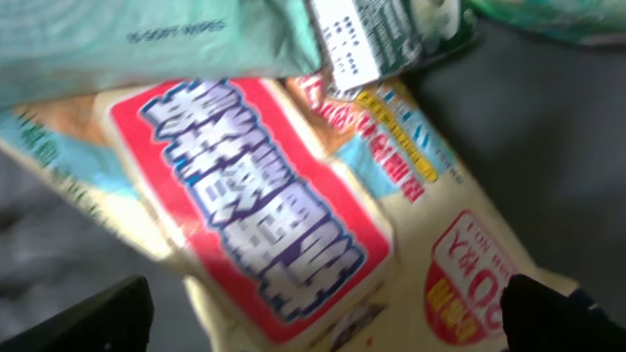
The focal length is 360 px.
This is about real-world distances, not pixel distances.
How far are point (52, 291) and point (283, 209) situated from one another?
114mm

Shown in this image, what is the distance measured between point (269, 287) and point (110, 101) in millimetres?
68

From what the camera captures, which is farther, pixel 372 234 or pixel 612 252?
pixel 612 252

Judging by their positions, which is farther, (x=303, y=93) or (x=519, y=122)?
(x=519, y=122)

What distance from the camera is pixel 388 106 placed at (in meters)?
0.112

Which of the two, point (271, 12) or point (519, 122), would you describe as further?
point (519, 122)

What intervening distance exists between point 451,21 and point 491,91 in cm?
4.1

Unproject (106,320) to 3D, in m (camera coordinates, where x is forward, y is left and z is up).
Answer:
(0.082, 0.046, -0.032)

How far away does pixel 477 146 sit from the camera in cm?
14.7

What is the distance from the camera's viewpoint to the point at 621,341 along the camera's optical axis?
0.060m

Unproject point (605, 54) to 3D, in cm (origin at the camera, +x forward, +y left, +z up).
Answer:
(14.2, -12.0, 5.0)

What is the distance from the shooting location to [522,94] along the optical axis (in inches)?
5.66

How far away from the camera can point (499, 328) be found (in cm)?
11.1

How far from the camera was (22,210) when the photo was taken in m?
0.141

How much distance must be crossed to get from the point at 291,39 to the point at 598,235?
0.158 metres

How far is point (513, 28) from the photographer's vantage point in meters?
0.137

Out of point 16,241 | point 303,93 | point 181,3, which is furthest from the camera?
point 16,241

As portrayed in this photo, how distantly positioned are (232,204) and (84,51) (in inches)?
2.04

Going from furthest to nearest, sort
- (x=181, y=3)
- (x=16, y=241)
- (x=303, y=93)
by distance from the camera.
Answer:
(x=16, y=241) → (x=303, y=93) → (x=181, y=3)

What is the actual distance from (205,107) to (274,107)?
2.0cm

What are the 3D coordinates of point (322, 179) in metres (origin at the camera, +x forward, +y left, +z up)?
(0.102, -0.003, -0.001)

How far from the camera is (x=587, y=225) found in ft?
0.506

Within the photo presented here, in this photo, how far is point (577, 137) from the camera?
148mm
